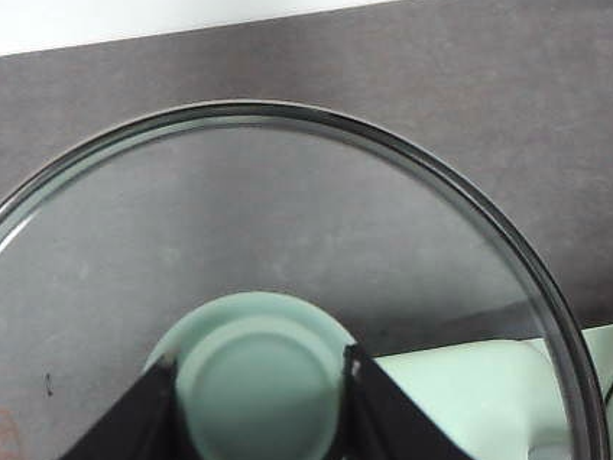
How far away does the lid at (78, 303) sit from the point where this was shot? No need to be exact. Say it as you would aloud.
Forty-five centimetres.
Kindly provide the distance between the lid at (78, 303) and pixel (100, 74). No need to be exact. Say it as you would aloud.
Twenty centimetres.
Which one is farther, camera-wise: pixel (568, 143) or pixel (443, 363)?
Pixel (568, 143).
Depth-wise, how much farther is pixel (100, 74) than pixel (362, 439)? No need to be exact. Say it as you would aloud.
Forty-three centimetres.
